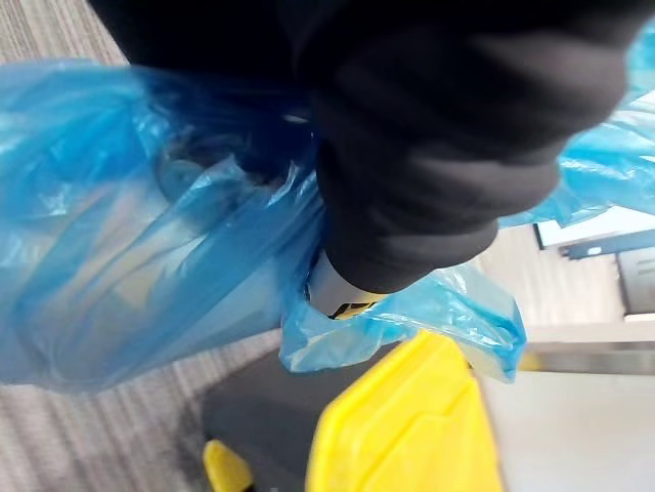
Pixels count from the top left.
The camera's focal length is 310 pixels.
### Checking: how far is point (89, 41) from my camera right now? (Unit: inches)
21.3 inches

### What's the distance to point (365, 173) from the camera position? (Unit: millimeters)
70 millimeters

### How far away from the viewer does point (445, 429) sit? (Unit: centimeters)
34.8 centimeters

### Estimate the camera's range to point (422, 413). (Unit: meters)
0.336 meters

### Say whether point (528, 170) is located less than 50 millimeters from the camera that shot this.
No

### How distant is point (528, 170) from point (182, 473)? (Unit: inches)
26.4 inches

